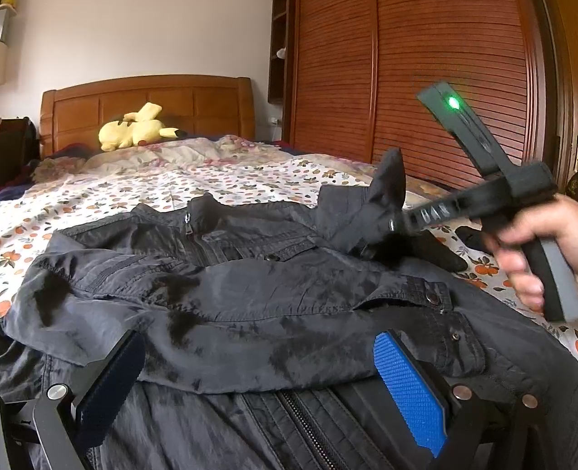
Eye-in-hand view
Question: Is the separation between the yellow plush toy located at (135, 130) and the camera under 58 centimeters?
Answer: no

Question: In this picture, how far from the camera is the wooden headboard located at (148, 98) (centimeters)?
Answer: 149 centimeters

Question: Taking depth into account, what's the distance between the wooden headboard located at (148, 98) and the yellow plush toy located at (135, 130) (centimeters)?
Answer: 32 centimeters

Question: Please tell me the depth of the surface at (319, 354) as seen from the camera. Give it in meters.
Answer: 0.18 meters

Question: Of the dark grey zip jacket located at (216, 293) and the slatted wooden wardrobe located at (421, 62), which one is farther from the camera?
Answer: the slatted wooden wardrobe

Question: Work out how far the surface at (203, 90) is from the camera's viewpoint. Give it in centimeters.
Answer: 168 centimeters

